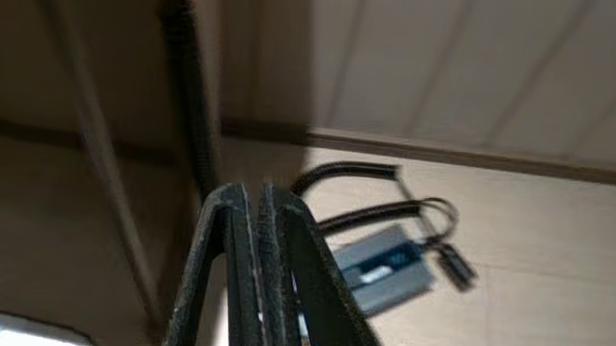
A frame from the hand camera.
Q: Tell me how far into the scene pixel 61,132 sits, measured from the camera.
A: It's 103 cm away.
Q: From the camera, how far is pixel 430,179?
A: It's roughly 105 cm from the lens.
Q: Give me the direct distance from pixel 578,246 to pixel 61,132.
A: Best guess: 85 cm.
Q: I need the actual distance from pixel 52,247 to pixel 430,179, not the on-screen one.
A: Roughly 62 cm.
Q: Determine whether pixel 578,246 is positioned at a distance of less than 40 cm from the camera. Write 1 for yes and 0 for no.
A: 0
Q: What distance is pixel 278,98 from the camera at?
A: The camera is 96 cm from pixel 278,98.
